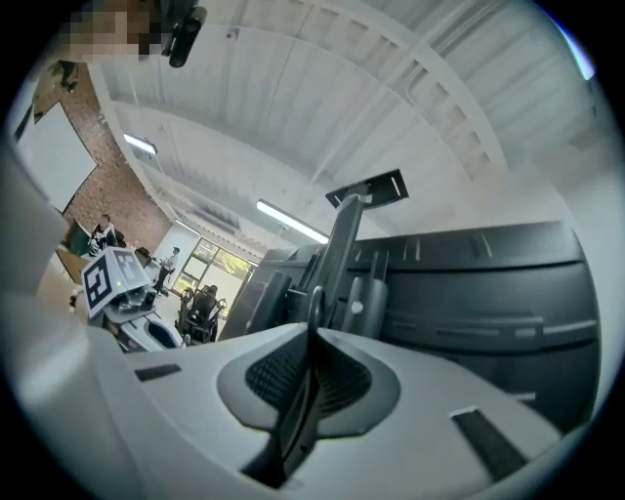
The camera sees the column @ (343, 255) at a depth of 29cm.
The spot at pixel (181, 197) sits 348cm from the camera.
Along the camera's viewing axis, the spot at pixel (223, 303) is 226cm out.
